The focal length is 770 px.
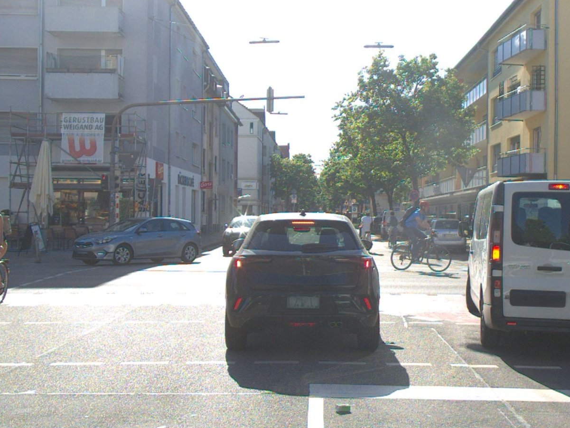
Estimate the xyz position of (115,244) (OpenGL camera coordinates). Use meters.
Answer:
(-5.05, -0.87, -23.19)

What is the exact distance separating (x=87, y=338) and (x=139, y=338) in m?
0.73

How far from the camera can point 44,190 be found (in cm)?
3112

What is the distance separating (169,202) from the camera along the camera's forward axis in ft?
132

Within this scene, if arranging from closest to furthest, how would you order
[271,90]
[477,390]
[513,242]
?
[477,390] < [513,242] < [271,90]

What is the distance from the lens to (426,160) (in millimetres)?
45514

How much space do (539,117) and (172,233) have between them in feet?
66.6

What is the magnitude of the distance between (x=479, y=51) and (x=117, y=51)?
2549 cm

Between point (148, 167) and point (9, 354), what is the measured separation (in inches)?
1076

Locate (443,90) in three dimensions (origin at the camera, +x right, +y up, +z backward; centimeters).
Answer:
(852, 629, -4078)

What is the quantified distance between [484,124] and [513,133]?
7273mm

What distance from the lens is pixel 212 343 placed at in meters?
9.27

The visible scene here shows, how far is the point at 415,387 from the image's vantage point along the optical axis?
6.78m

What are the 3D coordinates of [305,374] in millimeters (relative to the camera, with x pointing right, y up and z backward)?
(214, -1538, -7723)

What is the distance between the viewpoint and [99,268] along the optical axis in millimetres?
21459

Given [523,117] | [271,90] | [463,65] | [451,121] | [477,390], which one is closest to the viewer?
[477,390]

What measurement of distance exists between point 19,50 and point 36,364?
101 feet

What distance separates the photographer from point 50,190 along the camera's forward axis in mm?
31173

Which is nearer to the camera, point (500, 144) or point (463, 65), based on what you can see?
point (500, 144)

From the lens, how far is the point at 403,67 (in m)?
45.6

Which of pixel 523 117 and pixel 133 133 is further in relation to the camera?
pixel 523 117

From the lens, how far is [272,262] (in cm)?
828

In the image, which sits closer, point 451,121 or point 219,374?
point 219,374
